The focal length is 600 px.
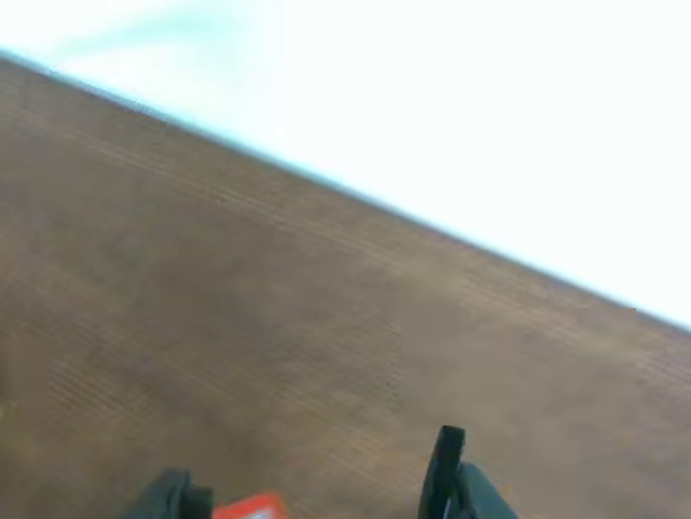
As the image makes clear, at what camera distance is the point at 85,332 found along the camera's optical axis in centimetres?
20.7

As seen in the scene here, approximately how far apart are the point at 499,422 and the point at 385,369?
1.59 inches

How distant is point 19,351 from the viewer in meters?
0.201

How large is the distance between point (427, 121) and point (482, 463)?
14.3cm

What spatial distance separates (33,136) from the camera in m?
0.254

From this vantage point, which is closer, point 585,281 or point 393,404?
point 393,404

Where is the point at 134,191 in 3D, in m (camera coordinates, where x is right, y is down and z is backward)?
(-0.088, -0.028, -0.241)

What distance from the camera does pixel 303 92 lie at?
10.55 inches

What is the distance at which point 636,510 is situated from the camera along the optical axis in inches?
7.40

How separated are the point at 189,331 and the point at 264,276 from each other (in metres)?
0.035

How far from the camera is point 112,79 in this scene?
0.273m

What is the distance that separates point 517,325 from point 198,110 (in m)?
0.163

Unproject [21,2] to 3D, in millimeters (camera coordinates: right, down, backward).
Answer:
(-170, -135, -299)

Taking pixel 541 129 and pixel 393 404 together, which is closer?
pixel 393 404

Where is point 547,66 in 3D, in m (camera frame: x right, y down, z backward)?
(0.074, -0.071, -0.233)

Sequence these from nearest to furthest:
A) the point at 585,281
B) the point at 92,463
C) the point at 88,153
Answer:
the point at 92,463 → the point at 585,281 → the point at 88,153

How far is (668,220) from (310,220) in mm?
135

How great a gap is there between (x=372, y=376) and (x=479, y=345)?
0.039 meters

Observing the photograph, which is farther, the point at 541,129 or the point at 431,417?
the point at 541,129

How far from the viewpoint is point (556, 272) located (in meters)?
0.231

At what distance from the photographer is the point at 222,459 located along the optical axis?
0.187 metres

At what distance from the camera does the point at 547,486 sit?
7.47 inches

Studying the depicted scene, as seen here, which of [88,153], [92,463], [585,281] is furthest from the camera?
[88,153]
